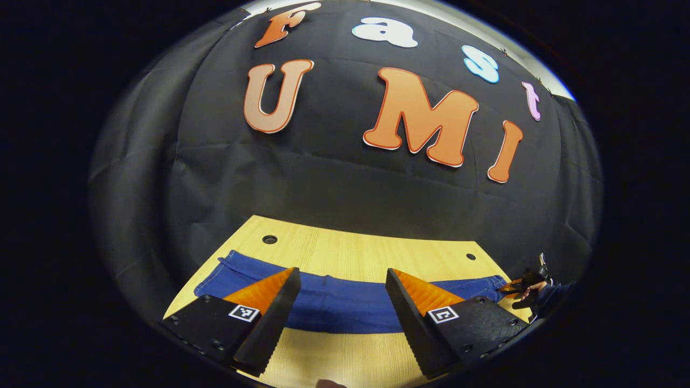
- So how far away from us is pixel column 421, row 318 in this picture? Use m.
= 0.069
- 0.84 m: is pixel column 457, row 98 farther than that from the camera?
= no
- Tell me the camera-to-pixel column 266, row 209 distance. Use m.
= 0.700
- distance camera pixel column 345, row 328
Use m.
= 0.293
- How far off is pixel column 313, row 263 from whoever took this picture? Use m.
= 0.525
